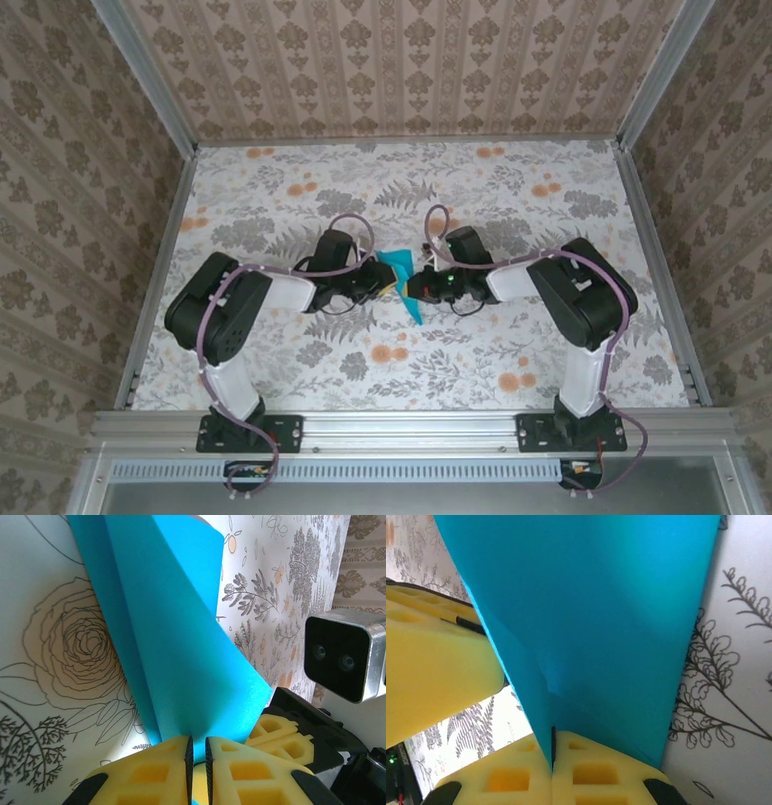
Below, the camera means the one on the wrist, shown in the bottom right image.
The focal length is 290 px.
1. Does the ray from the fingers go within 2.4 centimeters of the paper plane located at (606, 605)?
nope
